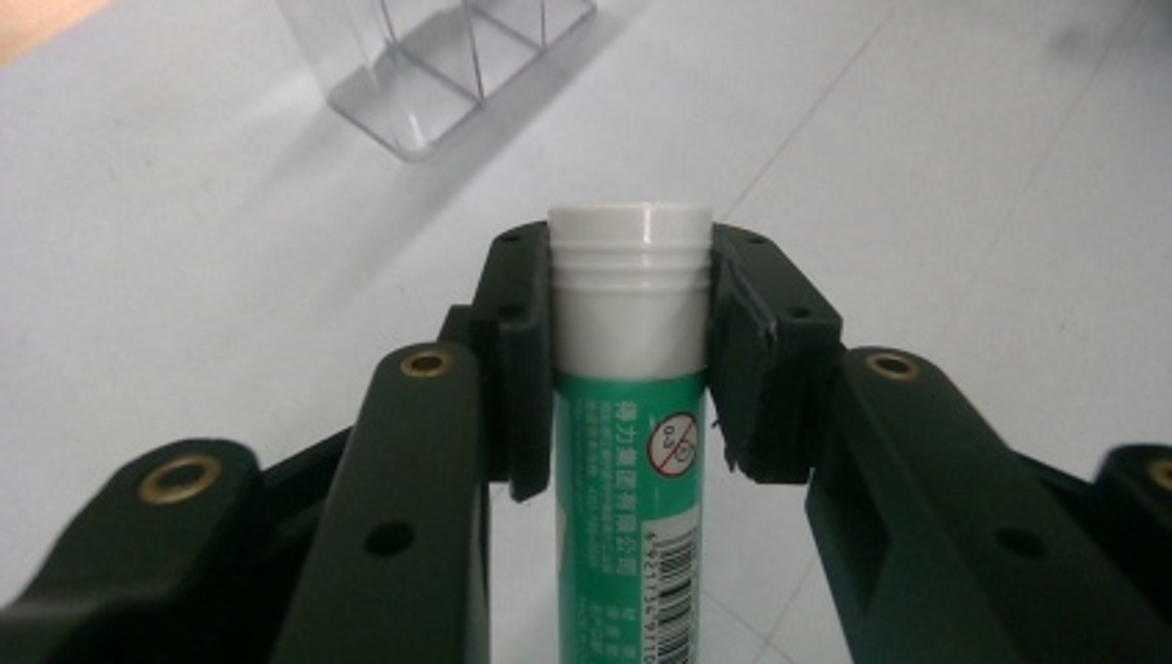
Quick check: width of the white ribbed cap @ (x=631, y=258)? Approximately 2 cm
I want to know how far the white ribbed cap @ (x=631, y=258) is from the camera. Approximately 8 cm
